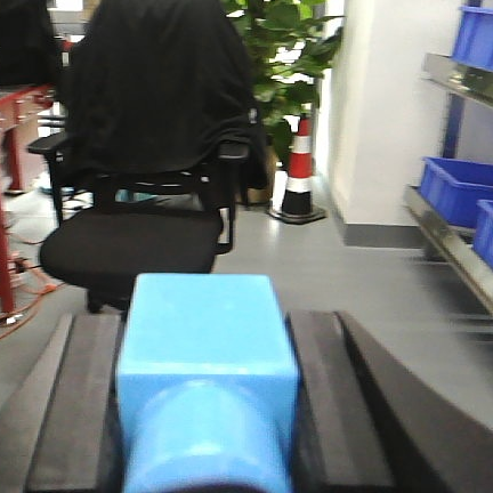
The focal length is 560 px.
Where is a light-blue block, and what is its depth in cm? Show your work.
Position in the image: (204, 328)
Opposite edges: (115, 383), (299, 383)
Apparent span = 299 - 115 = 184 px
True span ≈ 2.9 cm
Depth = focal length * true span / apparent span = 560 * 2.9 / 184 = 8.8 cm
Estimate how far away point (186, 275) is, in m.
0.12
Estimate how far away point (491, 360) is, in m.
1.81
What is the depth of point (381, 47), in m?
2.23
